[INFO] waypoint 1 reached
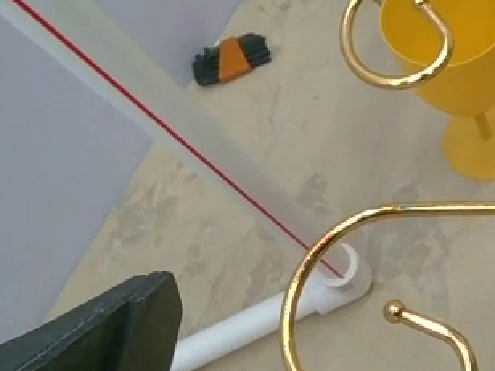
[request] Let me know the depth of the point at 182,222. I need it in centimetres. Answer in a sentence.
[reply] From the look of it, the point at 182,222 is 63.7 centimetres from the camera.
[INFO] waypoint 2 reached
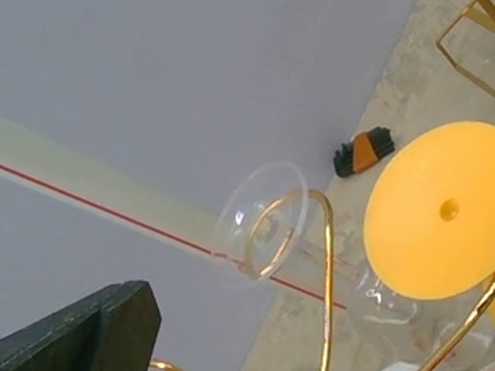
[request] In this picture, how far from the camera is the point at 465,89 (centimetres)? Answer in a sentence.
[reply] The camera depth at the point at 465,89 is 71.9 centimetres.
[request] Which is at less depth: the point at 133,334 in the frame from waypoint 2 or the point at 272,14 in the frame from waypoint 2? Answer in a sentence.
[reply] Between the point at 133,334 in the frame from waypoint 2 and the point at 272,14 in the frame from waypoint 2, the one more in the foreground is the point at 133,334 in the frame from waypoint 2.
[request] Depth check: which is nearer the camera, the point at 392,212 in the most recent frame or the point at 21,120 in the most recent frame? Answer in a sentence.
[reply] Comparing the point at 392,212 in the most recent frame with the point at 21,120 in the most recent frame, the nearer to the camera is the point at 392,212 in the most recent frame.
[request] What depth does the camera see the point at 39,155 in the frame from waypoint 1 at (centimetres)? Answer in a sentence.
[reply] From where the picture was taken, the point at 39,155 in the frame from waypoint 1 is about 61.0 centimetres away.
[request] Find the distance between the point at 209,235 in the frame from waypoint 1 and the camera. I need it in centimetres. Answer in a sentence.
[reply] The z-distance from the camera to the point at 209,235 in the frame from waypoint 1 is 61.8 centimetres.
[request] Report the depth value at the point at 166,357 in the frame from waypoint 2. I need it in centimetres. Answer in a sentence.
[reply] The point at 166,357 in the frame from waypoint 2 has a depth from the camera of 74.2 centimetres.
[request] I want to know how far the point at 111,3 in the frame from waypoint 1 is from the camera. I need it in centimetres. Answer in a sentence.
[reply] Relative to the camera, the point at 111,3 in the frame from waypoint 1 sits at a depth of 61.8 centimetres.
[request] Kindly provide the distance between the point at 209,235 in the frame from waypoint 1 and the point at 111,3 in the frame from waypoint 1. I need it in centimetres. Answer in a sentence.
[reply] The estimated distance from the point at 111,3 in the frame from waypoint 1 to the point at 209,235 in the frame from waypoint 1 is 21.4 centimetres.
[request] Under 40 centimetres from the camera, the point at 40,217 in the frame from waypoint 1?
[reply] no
